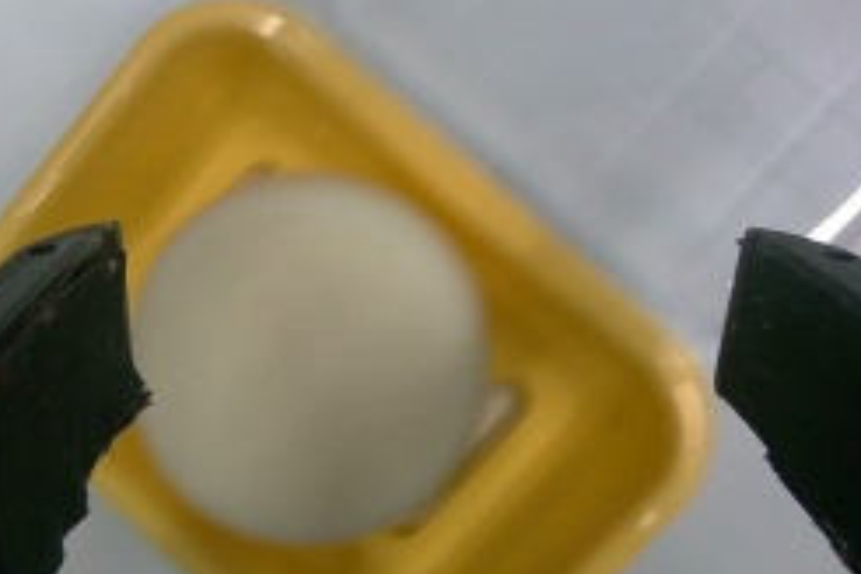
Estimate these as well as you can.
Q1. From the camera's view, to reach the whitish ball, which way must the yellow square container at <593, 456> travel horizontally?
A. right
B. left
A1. B

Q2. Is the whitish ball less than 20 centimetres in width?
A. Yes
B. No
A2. A

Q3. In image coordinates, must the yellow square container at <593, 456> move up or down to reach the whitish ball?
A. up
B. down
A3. A

